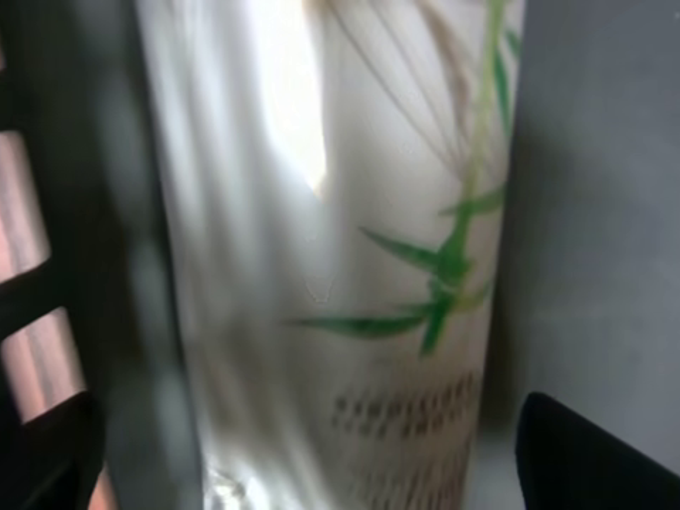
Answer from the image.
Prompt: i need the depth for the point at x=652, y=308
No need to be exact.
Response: I'd say 10 centimeters.

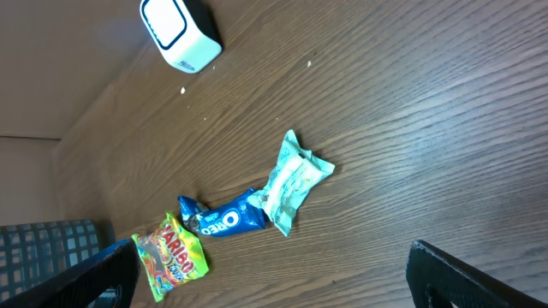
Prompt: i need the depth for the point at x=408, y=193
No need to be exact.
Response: I'd say 30 centimeters.

